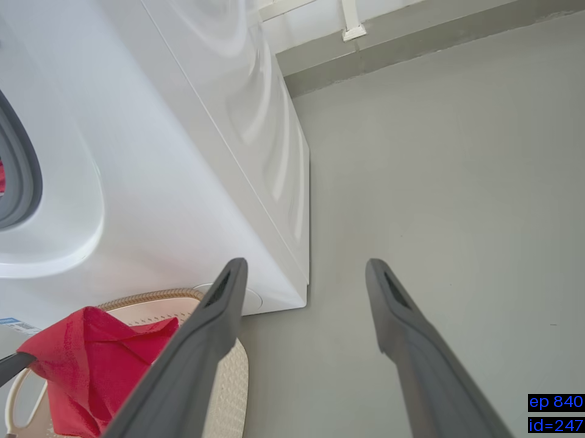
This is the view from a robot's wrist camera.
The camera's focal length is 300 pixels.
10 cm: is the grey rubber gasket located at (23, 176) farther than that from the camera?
yes

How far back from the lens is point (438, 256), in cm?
43.3 cm

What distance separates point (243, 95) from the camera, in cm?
34.5 cm

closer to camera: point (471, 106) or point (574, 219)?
point (574, 219)

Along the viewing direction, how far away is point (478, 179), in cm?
49.2 cm

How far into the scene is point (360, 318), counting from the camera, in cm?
41.6 cm

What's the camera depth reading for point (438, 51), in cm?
78.2 cm

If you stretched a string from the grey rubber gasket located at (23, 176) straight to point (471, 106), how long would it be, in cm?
73.4 cm

